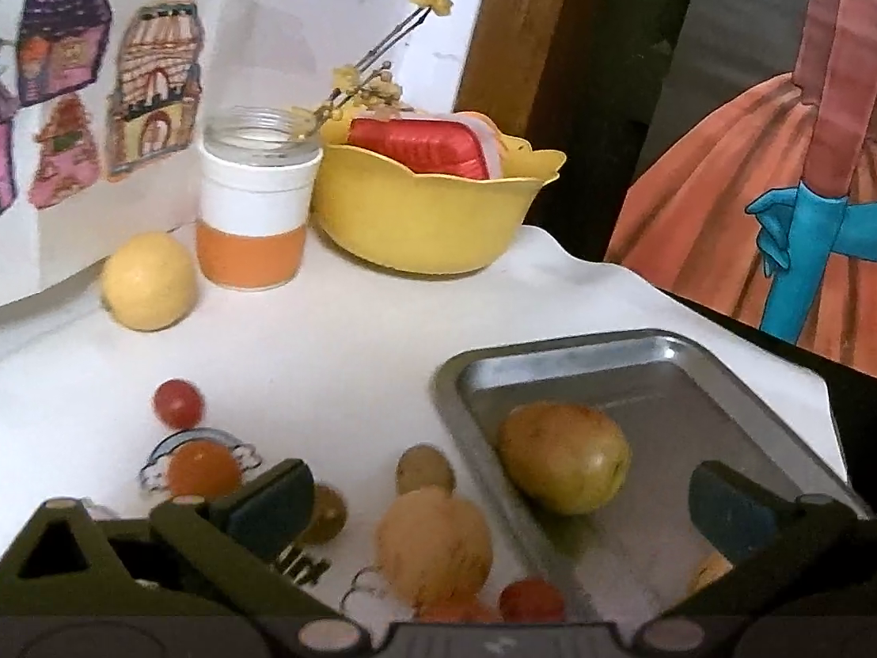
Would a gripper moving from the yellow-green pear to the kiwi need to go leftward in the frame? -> yes
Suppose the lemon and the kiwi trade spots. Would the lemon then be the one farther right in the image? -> yes
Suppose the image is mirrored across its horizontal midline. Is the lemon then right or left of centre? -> left
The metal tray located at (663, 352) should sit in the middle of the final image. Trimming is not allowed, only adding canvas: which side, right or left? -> right
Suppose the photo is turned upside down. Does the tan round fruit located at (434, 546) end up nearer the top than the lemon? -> yes
